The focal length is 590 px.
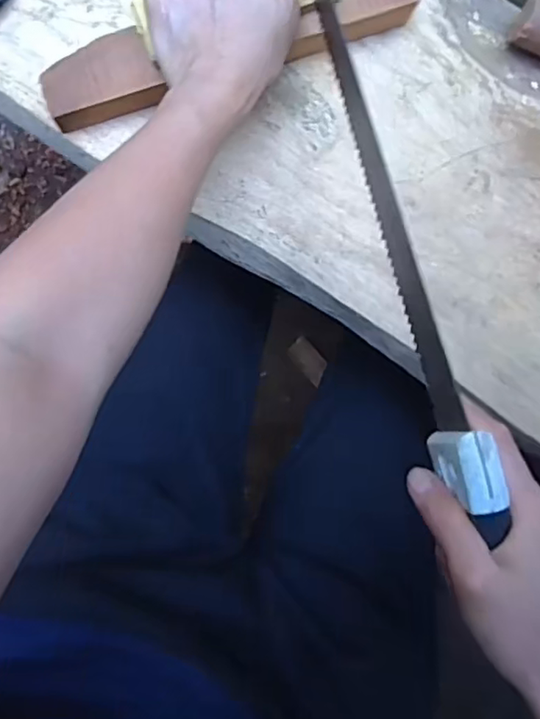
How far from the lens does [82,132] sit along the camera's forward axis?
0.41 m

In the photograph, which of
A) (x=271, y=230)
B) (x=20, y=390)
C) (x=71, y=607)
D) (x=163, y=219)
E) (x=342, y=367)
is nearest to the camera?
(x=20, y=390)

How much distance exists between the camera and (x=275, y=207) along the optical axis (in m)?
0.42

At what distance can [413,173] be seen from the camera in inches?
16.56

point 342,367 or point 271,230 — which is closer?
point 271,230

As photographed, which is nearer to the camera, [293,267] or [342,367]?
[293,267]

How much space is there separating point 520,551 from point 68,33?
439 millimetres

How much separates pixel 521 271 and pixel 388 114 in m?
0.14

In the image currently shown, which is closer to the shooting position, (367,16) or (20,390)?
(20,390)

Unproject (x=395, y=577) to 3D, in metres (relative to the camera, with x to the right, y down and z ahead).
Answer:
(0.087, 0.152, 0.461)

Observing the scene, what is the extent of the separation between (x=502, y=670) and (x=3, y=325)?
280 millimetres

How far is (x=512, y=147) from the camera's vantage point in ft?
1.38

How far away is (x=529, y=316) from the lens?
43.1cm

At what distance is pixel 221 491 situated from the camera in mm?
500

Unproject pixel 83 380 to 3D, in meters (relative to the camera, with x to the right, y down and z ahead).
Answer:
(-0.073, 0.007, 0.225)

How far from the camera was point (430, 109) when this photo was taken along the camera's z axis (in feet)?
1.37

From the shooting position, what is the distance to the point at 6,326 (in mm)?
202

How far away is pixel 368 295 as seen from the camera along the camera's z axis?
0.42 meters

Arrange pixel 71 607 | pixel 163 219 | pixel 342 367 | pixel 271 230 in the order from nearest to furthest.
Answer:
1. pixel 163 219
2. pixel 71 607
3. pixel 271 230
4. pixel 342 367

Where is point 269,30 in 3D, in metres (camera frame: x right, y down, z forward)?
(0.000, -0.201, 0.334)

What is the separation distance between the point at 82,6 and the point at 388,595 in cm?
48.6

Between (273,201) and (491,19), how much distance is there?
0.687 ft
